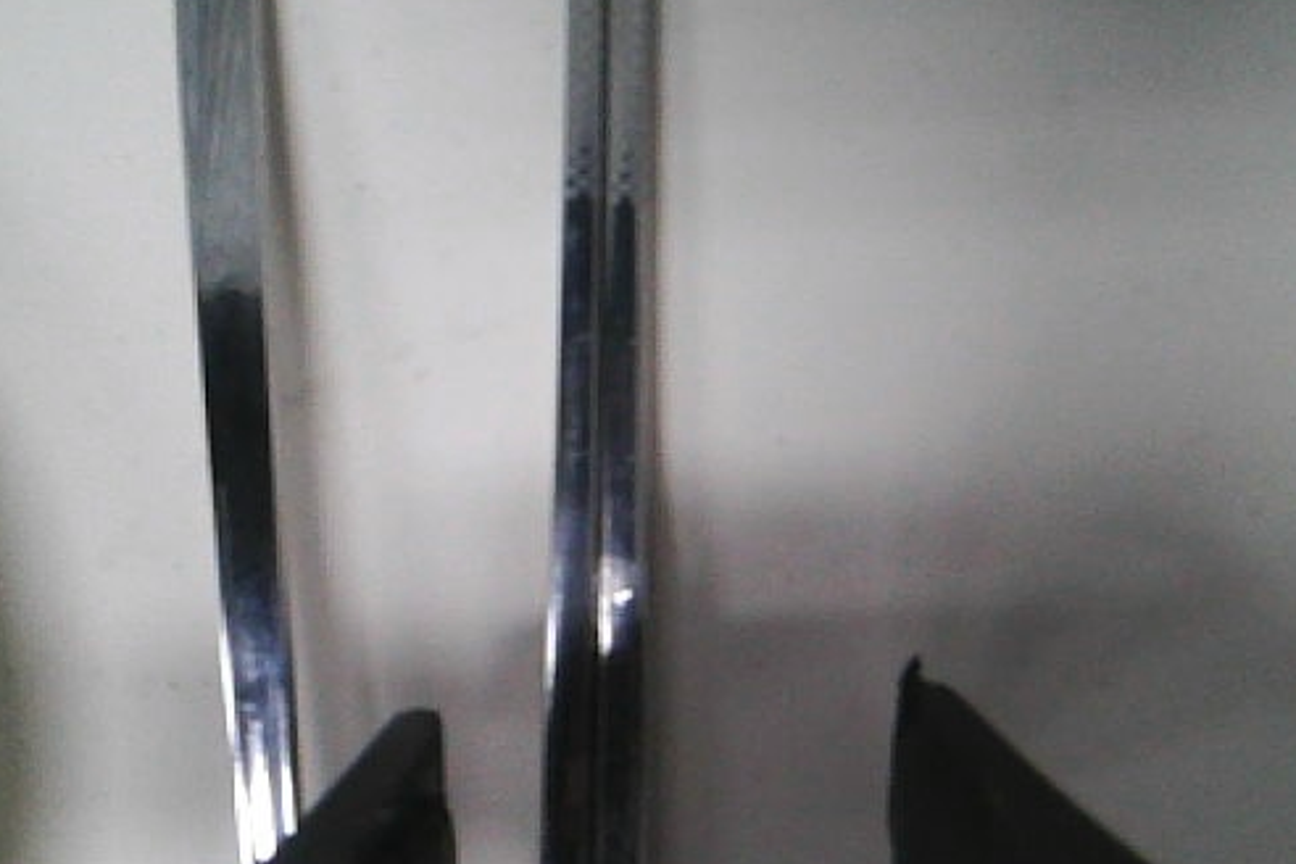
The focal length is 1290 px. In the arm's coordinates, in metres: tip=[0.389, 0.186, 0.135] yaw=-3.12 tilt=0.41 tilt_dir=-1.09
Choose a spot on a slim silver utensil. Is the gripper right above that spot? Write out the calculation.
Slim silver utensil: pixel (225, 56)
Going straight down, the gripper lands at: (710, 752)
Gap right in the picture ≈ -0.049 m
Gap up in the picture ≈ 0.073 m
Picture right, in the arm's axes = (cos(yaw), sin(yaw)) = (cos(-3.12), sin(-3.12)) = (-1.000, -0.022)
Picture up, in the arm's axes = (-sin(yaw), cos(yaw)) = (0.022, -1.000)
Move = gap right · picture right + gap up · picture up = -0.049 · (-1.000, -0.022) + 0.073 · (0.022, -1.000) = (0.051, -0.072) m
New position = tip + move = (0.389, 0.186) + (0.051, -0.072) = (0.440, 0.114) m
Distance to move = √(0.051² + (-0.072)²) = 0.088 m
Lined up (within 0.02 m)? 0.088 ≥ 0.02, so no
